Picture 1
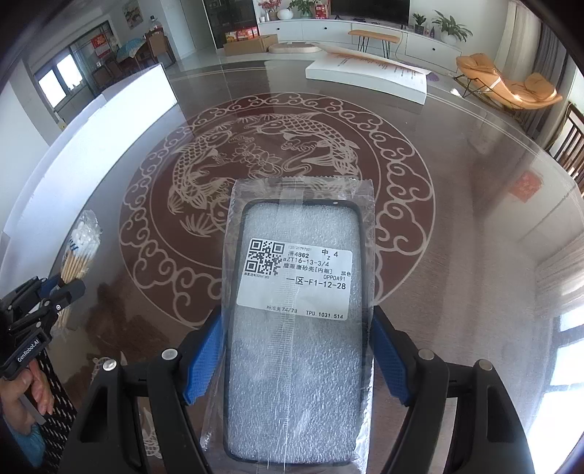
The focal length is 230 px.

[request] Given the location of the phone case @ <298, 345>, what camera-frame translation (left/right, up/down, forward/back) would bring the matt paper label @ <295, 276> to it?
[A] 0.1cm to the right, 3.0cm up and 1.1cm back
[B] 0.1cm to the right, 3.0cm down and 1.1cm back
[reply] [B]
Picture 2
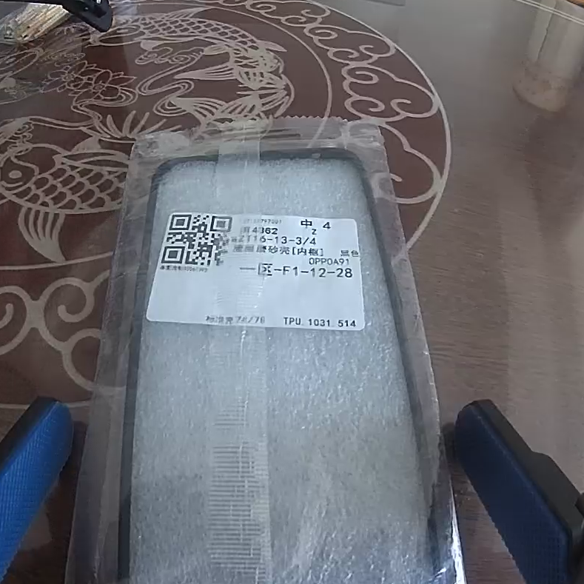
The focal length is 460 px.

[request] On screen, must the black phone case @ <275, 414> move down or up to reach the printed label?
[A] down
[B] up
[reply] [B]
